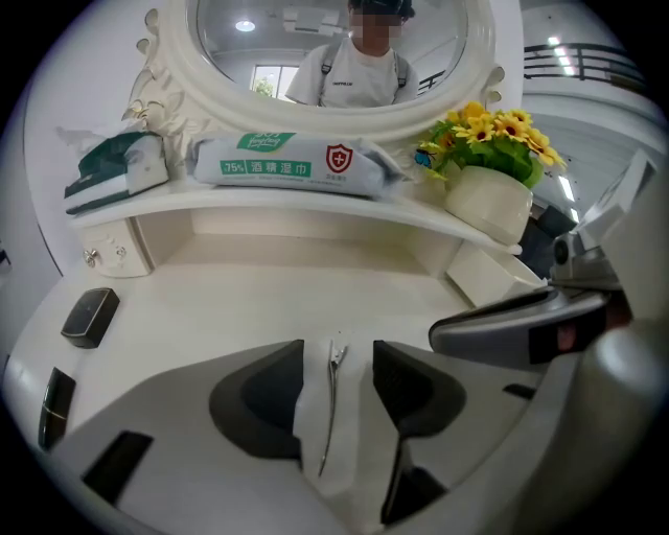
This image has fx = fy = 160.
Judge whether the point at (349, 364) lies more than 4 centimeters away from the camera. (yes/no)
Yes.
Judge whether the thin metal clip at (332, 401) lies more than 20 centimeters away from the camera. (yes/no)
No.
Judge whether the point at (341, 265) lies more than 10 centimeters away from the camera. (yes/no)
Yes.
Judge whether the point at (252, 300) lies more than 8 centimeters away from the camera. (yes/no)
Yes.
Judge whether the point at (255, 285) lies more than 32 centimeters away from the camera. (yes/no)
No.
